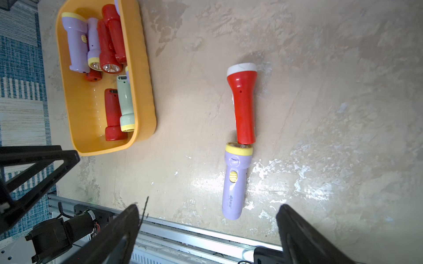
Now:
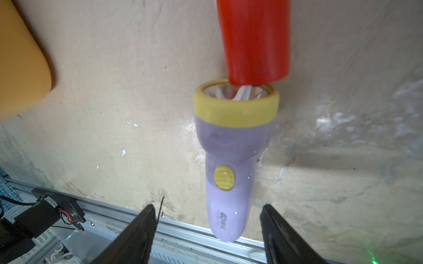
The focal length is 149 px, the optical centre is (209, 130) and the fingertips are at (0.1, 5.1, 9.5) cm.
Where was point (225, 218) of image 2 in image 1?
[231, 199]
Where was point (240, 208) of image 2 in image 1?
[239, 194]
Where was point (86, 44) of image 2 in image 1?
[179, 120]
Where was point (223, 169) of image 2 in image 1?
[233, 172]
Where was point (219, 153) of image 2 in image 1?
[232, 165]
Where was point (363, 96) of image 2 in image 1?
[282, 153]
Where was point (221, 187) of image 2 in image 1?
[232, 181]
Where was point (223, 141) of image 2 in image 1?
[234, 160]
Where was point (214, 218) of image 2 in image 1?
[226, 201]
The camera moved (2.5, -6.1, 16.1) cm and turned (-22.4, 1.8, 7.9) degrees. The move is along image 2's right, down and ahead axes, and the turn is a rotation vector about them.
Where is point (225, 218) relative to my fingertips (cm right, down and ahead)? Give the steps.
Same point in image 1: (231, 199)
Lens distortion: small
Without the rotation = (231, 199) rotated by (22.4, -1.8, -7.9) degrees = (229, 133)
Disparity in y = 133 - 218 = -85 px
Pixels from centre = 133 - 130 = 3 px
Depth = (focal length * move down - pixels from centre * move ahead) / disparity = (149 * (-6.1) - 3 * 16.1) / (-85) = (-908.9 - 48.3) / (-85) = -957.2 / (-85) = 11.3 cm
Right of the camera ~ 1.3 cm
Down from the camera ~ 6.2 cm
From the fingertips = (right, down, depth) - fingertips = (1.3, 6.2, 11.3) - (0.1, 5.1, 9.5) = (1.2, 1.1, 1.8) cm
Is that point where the fingertips would close? no
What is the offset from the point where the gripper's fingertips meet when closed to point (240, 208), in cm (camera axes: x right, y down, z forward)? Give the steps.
Same point in image 1: (239, 194)
Lens distortion: small
Without the rotation = (239, 194) rotated by (22.4, -1.8, -7.9) degrees = (236, 128)
Disparity in y = 128 - 208 = -80 px
Pixels from centre = 128 - 130 = -2 px
Depth = (focal length * move down - pixels from centre * move ahead) / disparity = (149 * (-6.1) - (-2) * 16.1) / (-80) = (-908.9 - (-32.2)) / (-80) = -876.7 / (-80) = 11.0 cm
Right of the camera ~ 2.3 cm
Down from the camera ~ 5.4 cm
From the fingertips = (right, down, depth) - fingertips = (2.3, 5.4, 11.0) - (0.1, 5.1, 9.5) = (2.2, 0.3, 1.5) cm
Is that point where the fingertips would close? maybe
